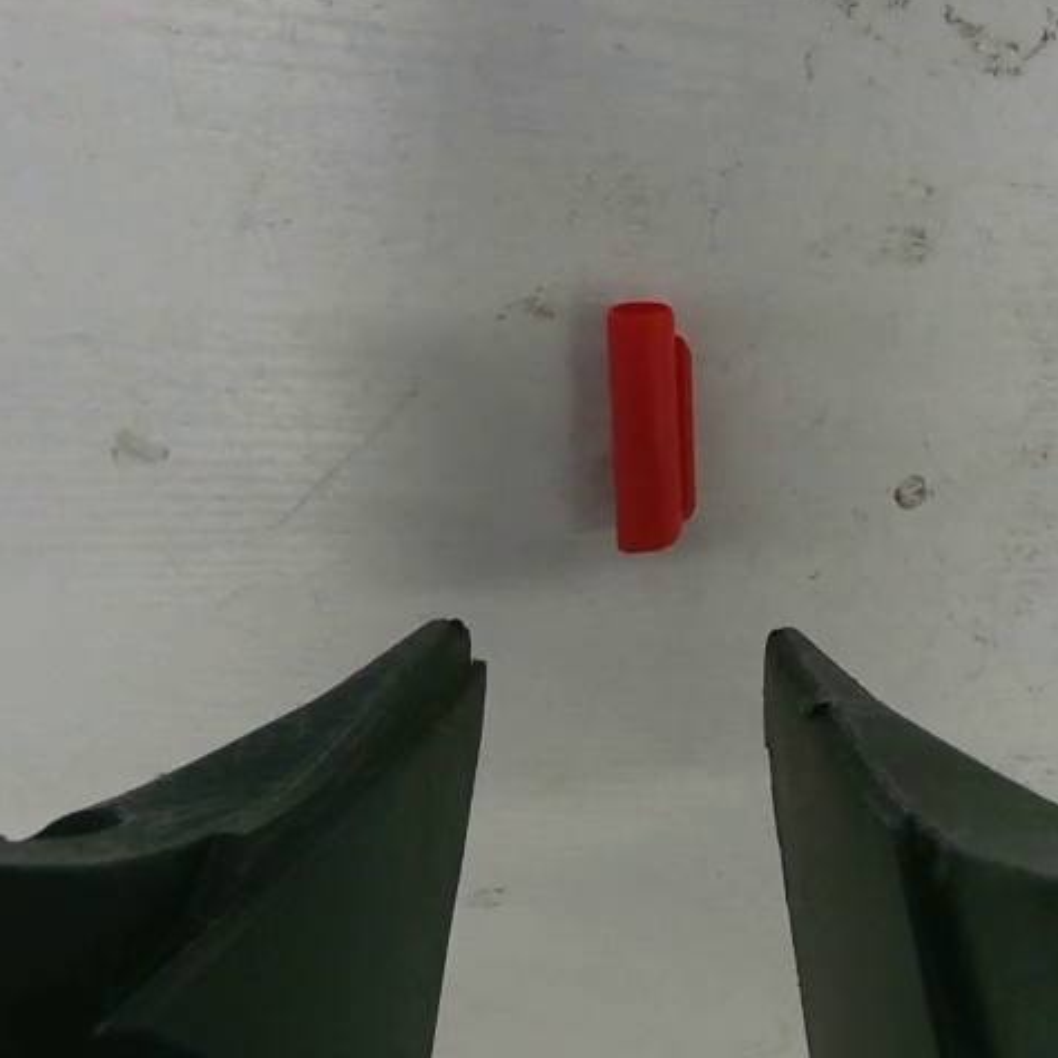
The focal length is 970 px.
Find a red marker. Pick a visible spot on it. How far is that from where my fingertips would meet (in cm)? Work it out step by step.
Where the fingertips would meet: pixel (614, 643), depth ≈ 14.9 cm
Red marker: pixel (650, 360), depth ≈ 15.6 cm
Ahead = object depth − fingertip depth = 15.6 − 14.9 = 0.7 cm
Right of the fingertips ≈ 0.6 cm
Down from the fingertips ≈ -4.5 cm
Distance = √(ahead² + right² + down²) = √(0.7² + 0.6² + (-4.5)²) = 4.6 cm
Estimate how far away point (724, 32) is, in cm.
14.4
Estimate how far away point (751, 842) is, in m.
0.22
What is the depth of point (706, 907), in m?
0.22
